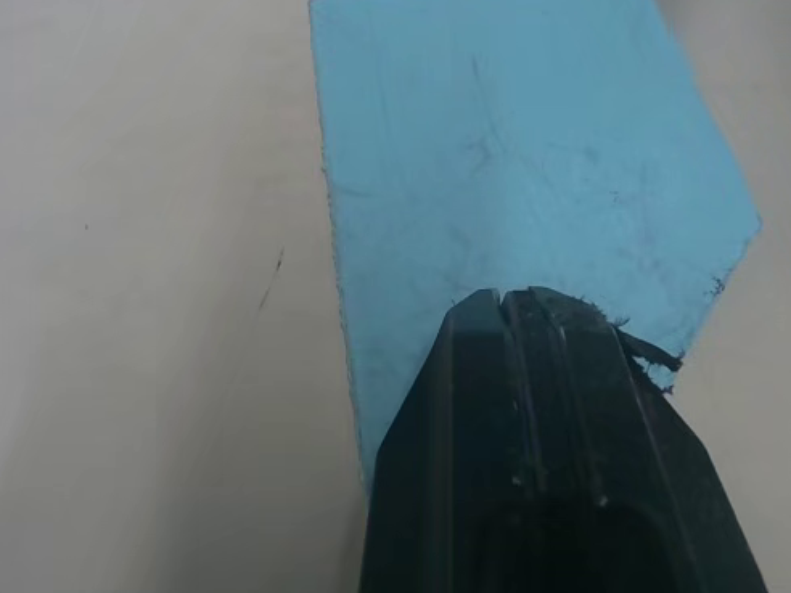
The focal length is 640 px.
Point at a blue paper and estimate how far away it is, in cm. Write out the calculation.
Pixel: (523, 139)
Opposite edges: (335, 242), (718, 132)
Size in the image = √((718 - 335)² + (242 - 132)²) = 398 px
Real size ≈ 7.2 cm
Distance from the camera = focal length · real size / size in the image = 640 · 7.2 / 398 = 11.6 cm
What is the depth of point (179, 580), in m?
0.099
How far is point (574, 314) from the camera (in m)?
0.076
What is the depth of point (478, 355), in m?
0.069
